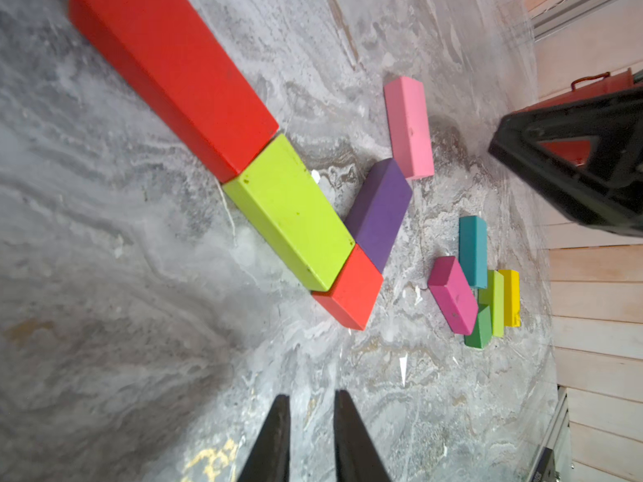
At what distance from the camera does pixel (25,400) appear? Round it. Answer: approx. 7 cm
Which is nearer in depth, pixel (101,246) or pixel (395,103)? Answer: pixel (101,246)
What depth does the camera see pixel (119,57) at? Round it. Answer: approx. 8 cm
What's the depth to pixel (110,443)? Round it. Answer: approx. 8 cm
